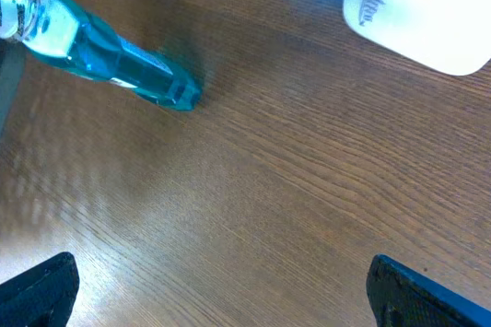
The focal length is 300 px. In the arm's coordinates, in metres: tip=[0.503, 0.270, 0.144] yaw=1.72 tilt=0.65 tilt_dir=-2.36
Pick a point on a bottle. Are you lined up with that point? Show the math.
Bottle: pixel (69, 38)
Going straight down, the gripper lands at: (301, 219)
Offset right in the picture ≈ -0.098 m
Offset up in the picture ≈ 0.105 m
Picture right, in the arm's axes = (cos(yaw), sin(yaw)) = (cos(1.72), sin(1.72)) = (-0.149, 0.989)
Picture up, in the arm's axes = (-sin(yaw), cos(yaw)) = (-0.989, -0.149)
Move = offset right · picture right + offset up · picture up = -0.098 · (-0.149, 0.989) + 0.105 · (-0.989, -0.149) = (-0.089, -0.113) m
Goal = tip + move = (0.503, 0.270) + (-0.089, -0.113) = (0.414, 0.157) m
Distance to move = √((-0.089)² + (-0.113)²) = 0.144 m
Lined up (within 0.02 m)? 0.144 ≥ 0.02, so no
